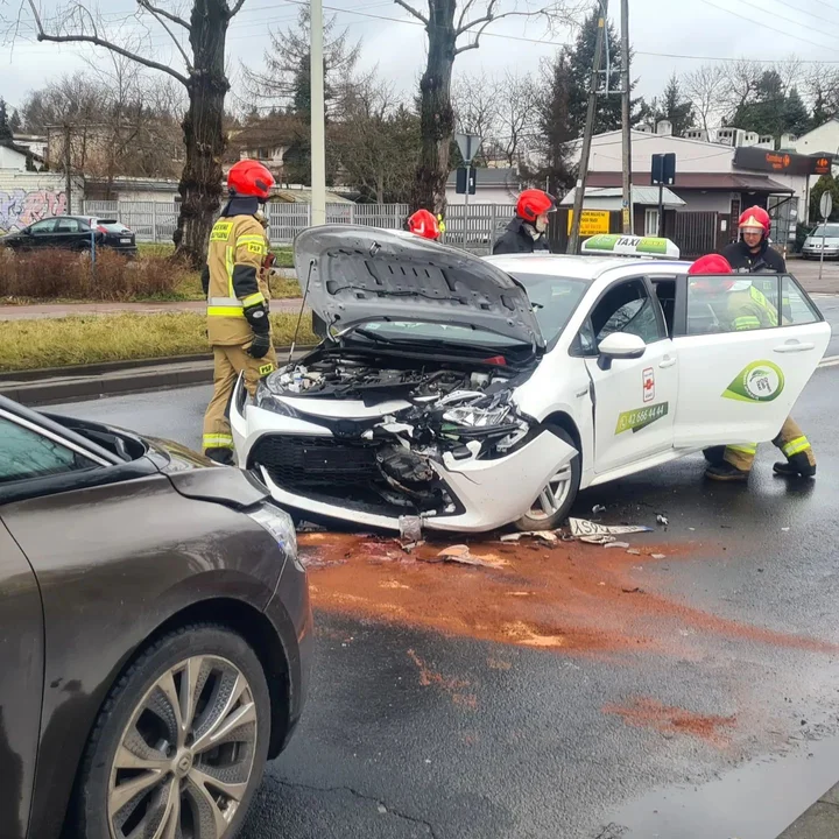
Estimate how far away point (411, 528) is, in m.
5.97
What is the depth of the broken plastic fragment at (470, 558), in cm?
592.6
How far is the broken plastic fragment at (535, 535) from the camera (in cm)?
633.2
